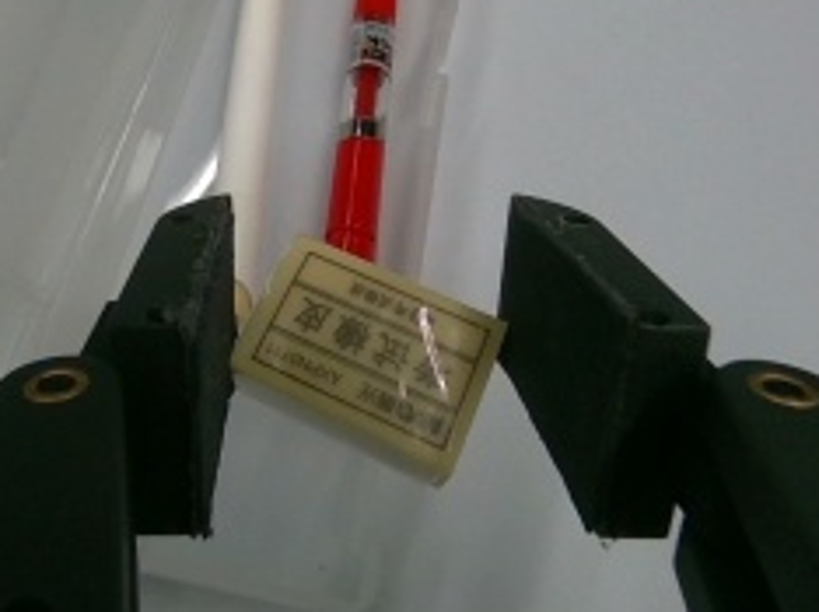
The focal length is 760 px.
To grasp the cream eraser seen at column 369, row 354, the gripper must open about 0.020 m.
The range from the camera to the red pen seen at column 365, row 85 is 0.190 m.
Measured in 3D, the distance from the white stick seen at column 264, row 50 to the red pen seen at column 365, row 85 is 0.031 m.
